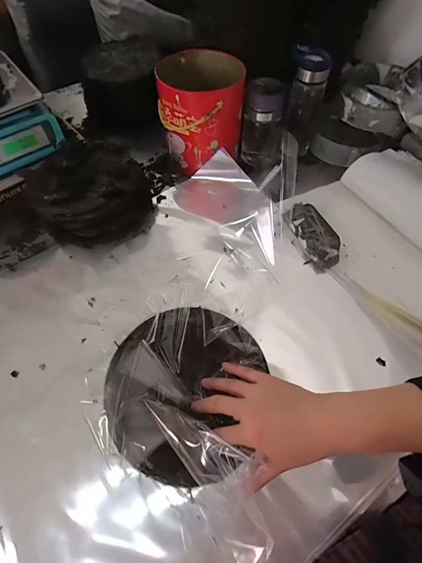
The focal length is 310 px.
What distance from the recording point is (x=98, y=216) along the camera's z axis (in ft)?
1.785

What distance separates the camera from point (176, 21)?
952mm

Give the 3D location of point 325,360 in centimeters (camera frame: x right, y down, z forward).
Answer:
(17.8, 12.3, 47.5)

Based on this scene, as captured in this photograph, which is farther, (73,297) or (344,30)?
(344,30)

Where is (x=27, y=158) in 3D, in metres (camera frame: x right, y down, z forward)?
(-0.355, -0.239, 0.593)

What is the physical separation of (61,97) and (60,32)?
0.560 m

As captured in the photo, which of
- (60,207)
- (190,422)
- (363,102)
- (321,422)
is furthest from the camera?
(363,102)

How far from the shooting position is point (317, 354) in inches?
18.88

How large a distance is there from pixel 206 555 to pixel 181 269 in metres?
0.349

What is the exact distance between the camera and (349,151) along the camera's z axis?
69.0 centimetres

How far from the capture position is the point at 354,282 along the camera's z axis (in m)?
0.533

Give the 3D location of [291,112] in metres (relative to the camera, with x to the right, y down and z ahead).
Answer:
(0.183, -0.382, 0.693)

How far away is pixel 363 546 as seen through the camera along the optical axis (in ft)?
1.091

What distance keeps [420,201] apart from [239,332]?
0.481m

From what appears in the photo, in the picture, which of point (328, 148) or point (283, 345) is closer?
point (283, 345)

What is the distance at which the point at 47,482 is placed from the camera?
0.387 meters

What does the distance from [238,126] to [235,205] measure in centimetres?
16.5

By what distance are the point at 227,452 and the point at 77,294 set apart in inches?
14.70

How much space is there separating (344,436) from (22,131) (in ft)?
2.325

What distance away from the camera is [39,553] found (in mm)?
354

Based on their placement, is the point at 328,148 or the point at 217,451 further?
the point at 328,148

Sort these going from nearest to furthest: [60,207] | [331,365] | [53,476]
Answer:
[53,476] → [331,365] → [60,207]

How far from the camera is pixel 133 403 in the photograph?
30.9 cm
